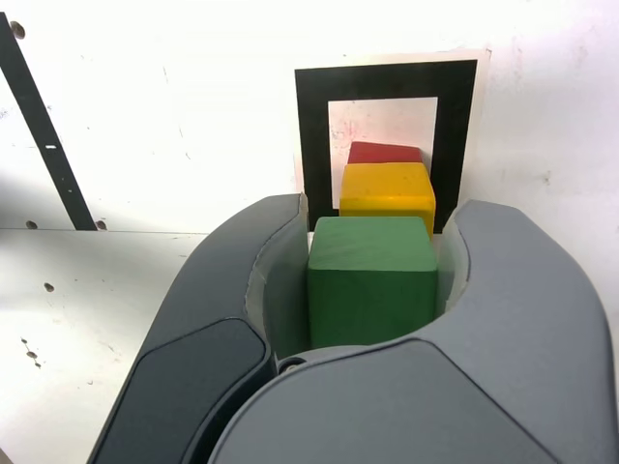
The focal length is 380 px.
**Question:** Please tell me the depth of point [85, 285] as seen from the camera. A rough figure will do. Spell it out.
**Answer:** Thirty-three centimetres

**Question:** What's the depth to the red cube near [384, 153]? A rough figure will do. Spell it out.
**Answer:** Twenty-two centimetres

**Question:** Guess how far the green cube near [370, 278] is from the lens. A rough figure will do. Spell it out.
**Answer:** Eleven centimetres

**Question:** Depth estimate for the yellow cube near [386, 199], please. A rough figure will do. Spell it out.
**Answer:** Sixteen centimetres

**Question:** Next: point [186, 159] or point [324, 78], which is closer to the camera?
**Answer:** Point [324, 78]

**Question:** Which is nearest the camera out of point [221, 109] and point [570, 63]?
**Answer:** Point [570, 63]

